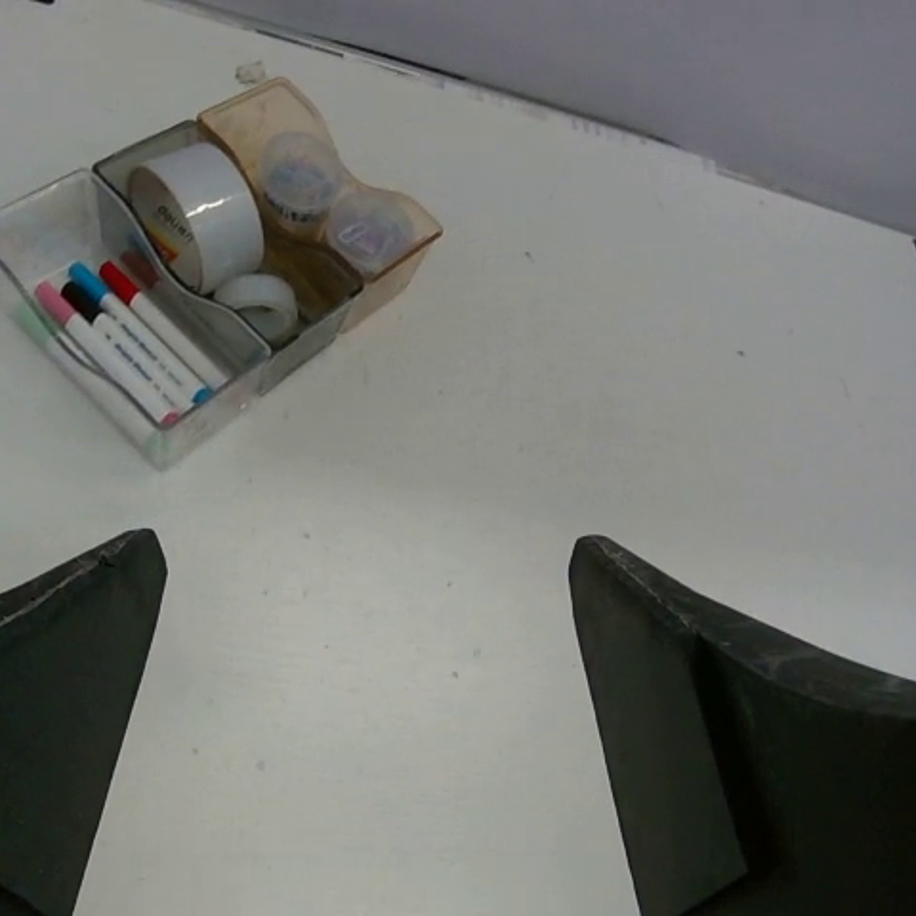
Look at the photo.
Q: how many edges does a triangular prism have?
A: nine edges
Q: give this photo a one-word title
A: stationery
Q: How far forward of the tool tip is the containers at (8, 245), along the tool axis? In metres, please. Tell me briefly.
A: About 0.283m.
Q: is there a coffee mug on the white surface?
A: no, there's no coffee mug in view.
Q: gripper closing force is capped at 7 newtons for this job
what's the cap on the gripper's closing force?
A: 7 newtons
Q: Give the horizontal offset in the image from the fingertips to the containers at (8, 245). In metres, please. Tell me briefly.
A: Estimate: 0.215m to the left.
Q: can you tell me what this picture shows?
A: two dark gripper fingers reach over a white surface, with joined see-through bins holding markers, tape rolls and a couple of small round items near the upper left.
